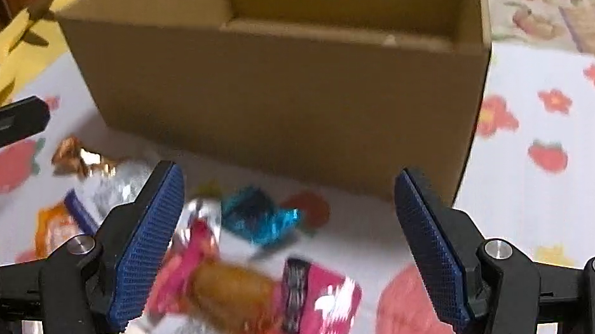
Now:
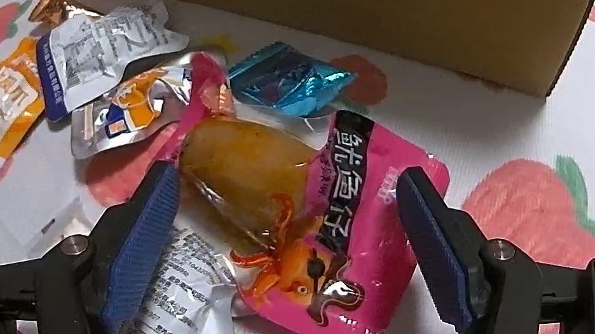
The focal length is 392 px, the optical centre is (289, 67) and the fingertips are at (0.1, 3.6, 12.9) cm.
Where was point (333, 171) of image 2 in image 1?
[287, 291]
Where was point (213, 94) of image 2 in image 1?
[206, 243]
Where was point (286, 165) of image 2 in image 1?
[259, 287]
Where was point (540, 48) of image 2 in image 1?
[435, 182]
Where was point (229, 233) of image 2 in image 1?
[224, 328]
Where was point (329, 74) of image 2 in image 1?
[286, 215]
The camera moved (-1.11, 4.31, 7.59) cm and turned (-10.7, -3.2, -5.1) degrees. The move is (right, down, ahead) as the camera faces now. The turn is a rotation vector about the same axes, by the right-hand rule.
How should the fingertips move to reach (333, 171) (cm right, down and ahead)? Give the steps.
Match in image 1: (287, 291)
Lens distortion: too large to triangulate
Estimated depth ≈ 11.2 cm
Right of the camera = (x - centre x) * depth / focal length = (333 - 289) * 11.2 / 392 = 1.3 cm
Down from the camera = (y - centre y) * depth / focal length = (171 - 67) * 11.2 / 392 = 3.0 cm
Offset = (right, down, depth) - fingertips = (1.3, 3.0, 11.2) - (0.1, 3.6, 12.9) = (1.2, -0.6, -1.7) cm
If I closed now, would that point be between the fingertips? yes
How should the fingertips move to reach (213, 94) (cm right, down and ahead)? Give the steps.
Match in image 1: (206, 243)
Lens distortion: too large to triangulate
Estimated depth ≈ 14.9 cm
Right of the camera = (x - centre x) * depth / focal length = (213 - 289) * 14.9 / 392 = -2.9 cm
Down from the camera = (y - centre y) * depth / focal length = (94 - 67) * 14.9 / 392 = 1.0 cm
Offset = (right, down, depth) - fingertips = (-2.9, 1.0, 14.9) - (0.1, 3.6, 12.9) = (-3.0, -2.6, 2.0) cm
If I closed now, would that point be between the fingertips? no
